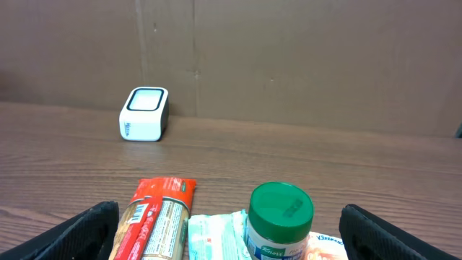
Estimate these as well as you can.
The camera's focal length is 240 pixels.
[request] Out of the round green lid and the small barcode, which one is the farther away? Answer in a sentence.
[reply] Of the two, the round green lid and the small barcode, the farther is the small barcode.
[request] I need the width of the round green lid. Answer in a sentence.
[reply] To grasp the round green lid, the gripper must open about 6 cm.
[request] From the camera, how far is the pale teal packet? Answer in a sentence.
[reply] From the look of it, the pale teal packet is 28 cm from the camera.
